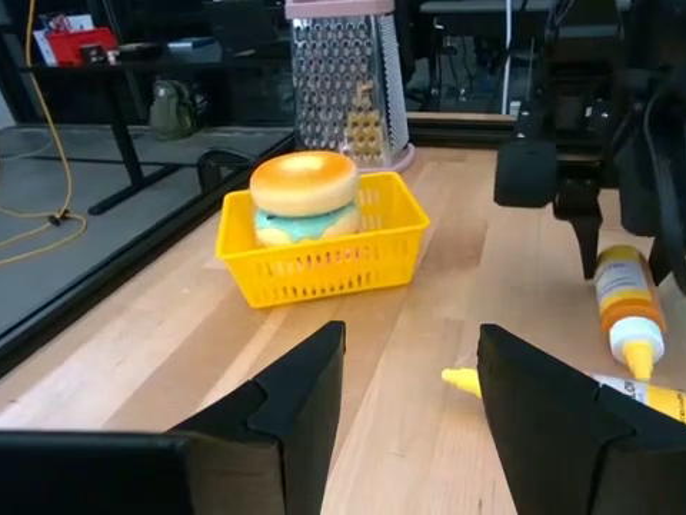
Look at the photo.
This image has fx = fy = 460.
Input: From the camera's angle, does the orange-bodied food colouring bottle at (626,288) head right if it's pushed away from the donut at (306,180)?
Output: yes
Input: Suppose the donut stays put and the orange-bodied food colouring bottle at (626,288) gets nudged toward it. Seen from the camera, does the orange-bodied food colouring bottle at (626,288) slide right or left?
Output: left
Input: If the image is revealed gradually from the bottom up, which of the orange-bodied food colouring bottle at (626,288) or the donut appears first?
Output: the orange-bodied food colouring bottle
